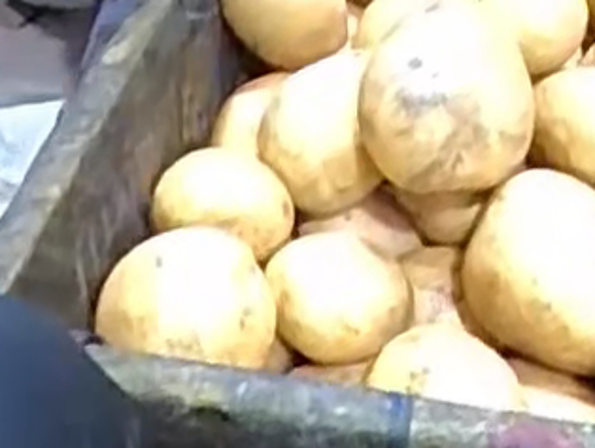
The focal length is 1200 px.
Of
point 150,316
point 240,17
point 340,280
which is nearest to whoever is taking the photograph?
point 150,316

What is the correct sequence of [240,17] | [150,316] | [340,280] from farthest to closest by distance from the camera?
[240,17], [340,280], [150,316]

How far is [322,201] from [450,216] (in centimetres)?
6.3

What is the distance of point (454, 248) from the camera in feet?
1.880

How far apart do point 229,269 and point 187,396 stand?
10.0cm

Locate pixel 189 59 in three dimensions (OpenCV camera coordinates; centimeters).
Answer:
(-5.4, -8.2, 60.5)

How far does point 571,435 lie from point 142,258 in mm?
198

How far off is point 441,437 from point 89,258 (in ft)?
0.577

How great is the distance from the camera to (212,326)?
0.478 meters

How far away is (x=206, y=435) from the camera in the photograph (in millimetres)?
387

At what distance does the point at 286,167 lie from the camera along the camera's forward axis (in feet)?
1.850

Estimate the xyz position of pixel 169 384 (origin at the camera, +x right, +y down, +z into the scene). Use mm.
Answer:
(-41, 51, 387)

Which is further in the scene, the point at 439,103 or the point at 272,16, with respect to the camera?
the point at 272,16

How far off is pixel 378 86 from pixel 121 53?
10.9 centimetres

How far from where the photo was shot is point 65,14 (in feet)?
4.013

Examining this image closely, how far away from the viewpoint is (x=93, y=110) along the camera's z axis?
0.487 meters

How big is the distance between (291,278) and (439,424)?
176 mm

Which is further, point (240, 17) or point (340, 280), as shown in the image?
point (240, 17)

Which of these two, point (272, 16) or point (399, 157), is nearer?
point (399, 157)

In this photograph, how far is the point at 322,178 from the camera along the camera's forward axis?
56.0cm

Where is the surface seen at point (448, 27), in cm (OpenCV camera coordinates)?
(6.6, -8.6, 52.5)

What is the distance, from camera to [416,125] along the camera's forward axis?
50.2cm

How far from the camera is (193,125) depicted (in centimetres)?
61.0
